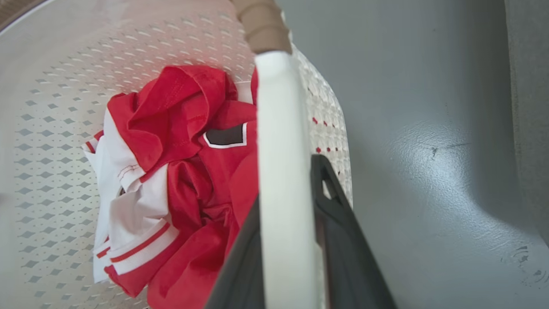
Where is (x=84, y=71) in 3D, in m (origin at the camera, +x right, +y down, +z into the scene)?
(-0.136, -0.060, 0.202)

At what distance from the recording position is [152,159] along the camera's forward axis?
21.3cm

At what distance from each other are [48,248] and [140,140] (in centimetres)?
11.9

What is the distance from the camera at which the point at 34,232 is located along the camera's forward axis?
22.6 centimetres

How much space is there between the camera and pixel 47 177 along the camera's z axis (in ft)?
0.77

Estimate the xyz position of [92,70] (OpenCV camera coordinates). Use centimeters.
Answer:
(-13.1, -6.1, 20.3)

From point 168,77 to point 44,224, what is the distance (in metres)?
0.16

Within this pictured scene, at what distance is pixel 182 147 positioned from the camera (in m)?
0.22

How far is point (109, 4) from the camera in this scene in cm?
14.3

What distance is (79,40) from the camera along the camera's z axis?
17.1 centimetres

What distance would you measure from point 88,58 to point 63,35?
0.03 meters

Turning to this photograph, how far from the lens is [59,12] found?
14.4 cm

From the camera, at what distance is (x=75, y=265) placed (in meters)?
0.23

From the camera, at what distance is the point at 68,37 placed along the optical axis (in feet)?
0.55

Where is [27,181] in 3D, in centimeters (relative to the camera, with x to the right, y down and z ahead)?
(-19.7, 2.2, 22.7)
